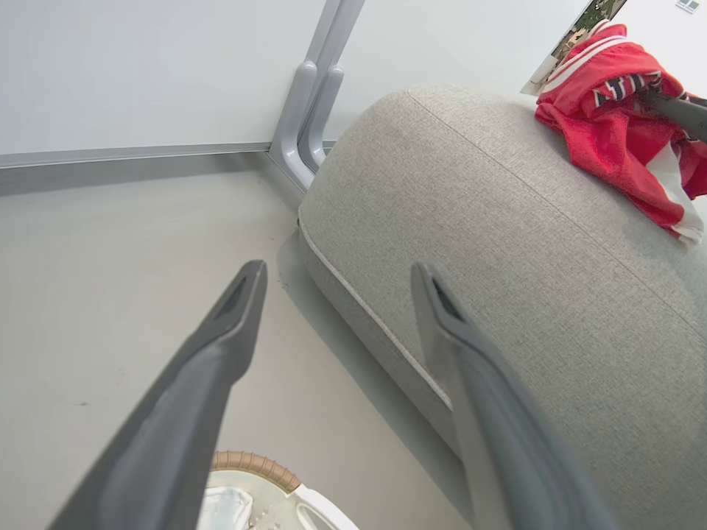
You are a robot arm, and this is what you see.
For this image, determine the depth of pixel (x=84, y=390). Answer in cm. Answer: 33.0 centimeters
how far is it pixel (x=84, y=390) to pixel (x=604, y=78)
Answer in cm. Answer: 56.3 centimeters
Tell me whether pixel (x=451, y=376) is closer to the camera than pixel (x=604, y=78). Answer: Yes
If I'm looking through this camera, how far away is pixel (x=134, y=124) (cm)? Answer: 44.7 centimeters
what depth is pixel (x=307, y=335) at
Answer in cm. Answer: 50.3 centimeters
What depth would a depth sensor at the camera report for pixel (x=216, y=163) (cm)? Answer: 65.2 centimeters
